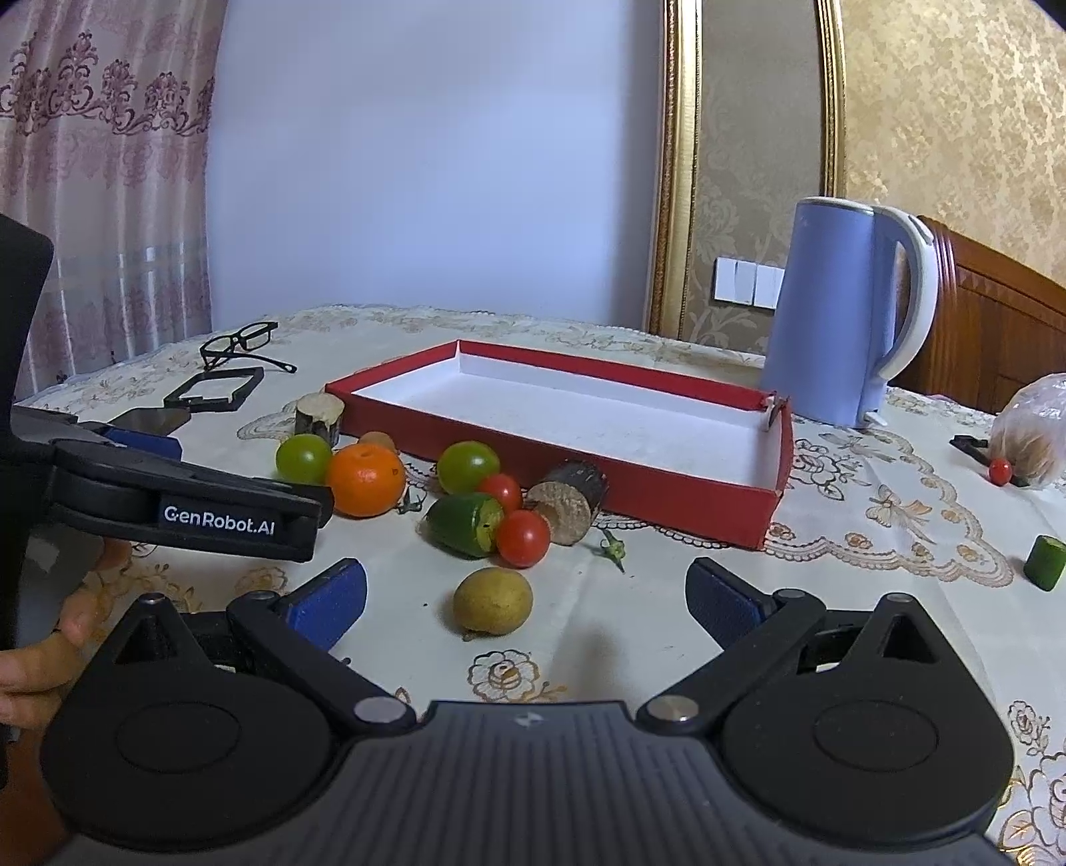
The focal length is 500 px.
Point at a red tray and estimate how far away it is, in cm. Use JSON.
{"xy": [693, 455], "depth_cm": 34.9}
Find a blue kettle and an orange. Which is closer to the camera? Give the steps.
Blue kettle: at (834, 353), depth ≈ 42.2 cm
Orange: at (364, 476), depth ≈ 25.1 cm
Compare the depths: 25.1 < 42.2
Closer to the camera: orange
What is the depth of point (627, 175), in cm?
96.6
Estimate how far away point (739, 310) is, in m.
0.951
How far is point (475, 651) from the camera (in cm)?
17.8
